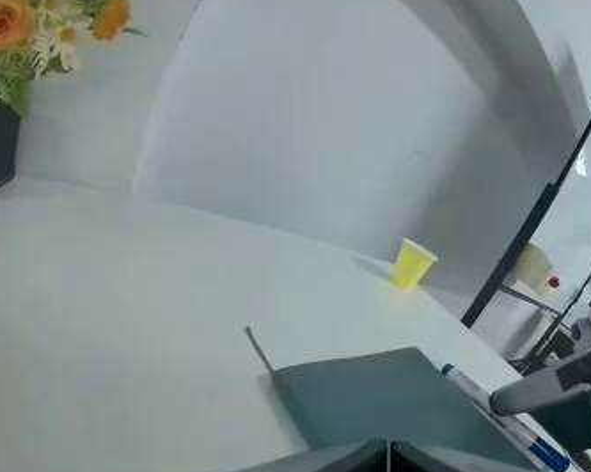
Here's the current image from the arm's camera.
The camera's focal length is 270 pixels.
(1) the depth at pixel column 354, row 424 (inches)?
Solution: Approx. 5.1 in
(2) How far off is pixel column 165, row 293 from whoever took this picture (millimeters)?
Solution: Approx. 212 mm
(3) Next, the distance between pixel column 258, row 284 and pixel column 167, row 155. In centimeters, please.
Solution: Approx. 42.6 cm
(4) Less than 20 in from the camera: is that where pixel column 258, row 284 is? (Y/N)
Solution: Y
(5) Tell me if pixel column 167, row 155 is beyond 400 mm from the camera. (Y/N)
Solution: Y
